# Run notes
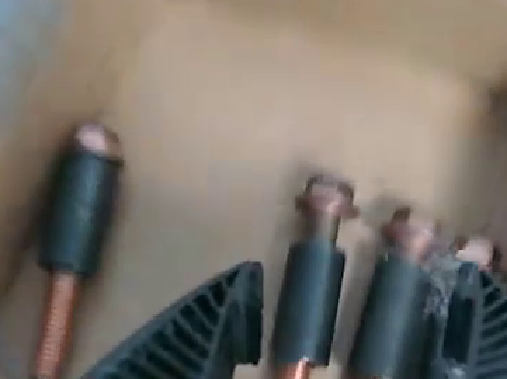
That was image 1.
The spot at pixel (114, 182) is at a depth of 8 inches.
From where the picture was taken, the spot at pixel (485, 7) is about 7 inches away.
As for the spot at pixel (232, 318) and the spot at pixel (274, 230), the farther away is the spot at pixel (274, 230).
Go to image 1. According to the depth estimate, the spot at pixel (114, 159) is 8 inches from the camera.
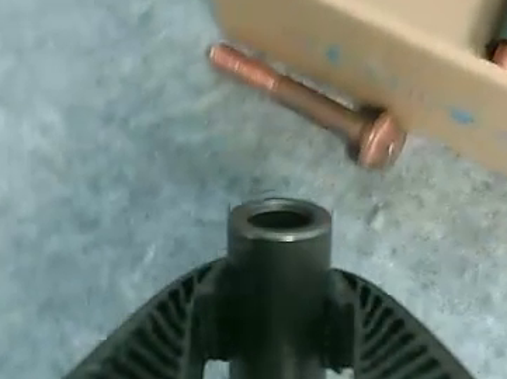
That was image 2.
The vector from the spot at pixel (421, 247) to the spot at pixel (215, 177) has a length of 3 inches.
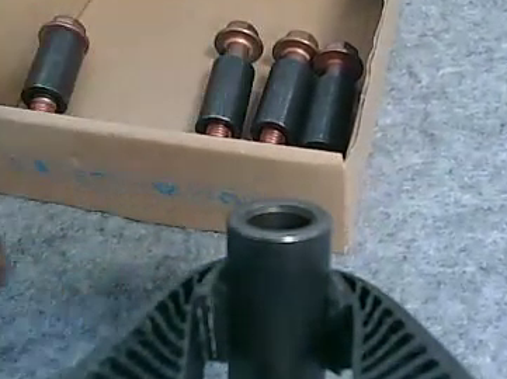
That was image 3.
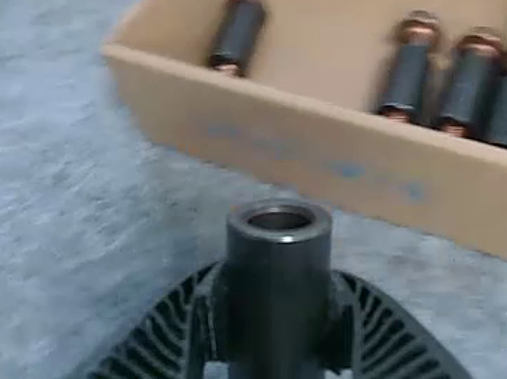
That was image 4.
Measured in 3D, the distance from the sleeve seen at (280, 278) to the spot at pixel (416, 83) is 6 inches.
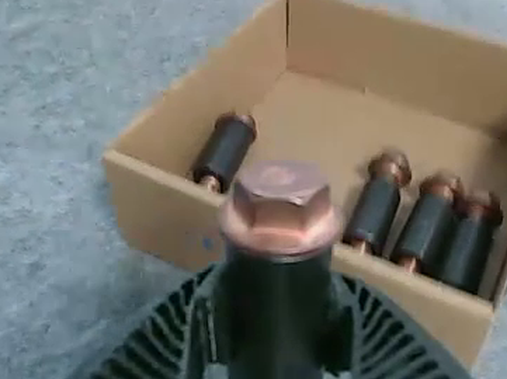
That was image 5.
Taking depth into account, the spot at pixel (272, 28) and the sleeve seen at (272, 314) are 10 inches apart.
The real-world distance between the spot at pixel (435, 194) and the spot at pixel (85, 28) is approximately 10 inches.
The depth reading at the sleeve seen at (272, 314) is 4 inches.
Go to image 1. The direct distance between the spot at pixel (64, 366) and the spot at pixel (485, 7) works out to 6 inches.
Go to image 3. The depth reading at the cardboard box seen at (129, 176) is 8 inches.
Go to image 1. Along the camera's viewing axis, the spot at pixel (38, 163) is 8 inches out.
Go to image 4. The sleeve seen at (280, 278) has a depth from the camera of 4 inches.
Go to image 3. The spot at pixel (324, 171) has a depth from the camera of 7 inches.
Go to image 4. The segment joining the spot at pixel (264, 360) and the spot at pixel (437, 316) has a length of 4 inches.
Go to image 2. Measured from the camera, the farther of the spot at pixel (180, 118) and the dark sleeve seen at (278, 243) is the spot at pixel (180, 118).
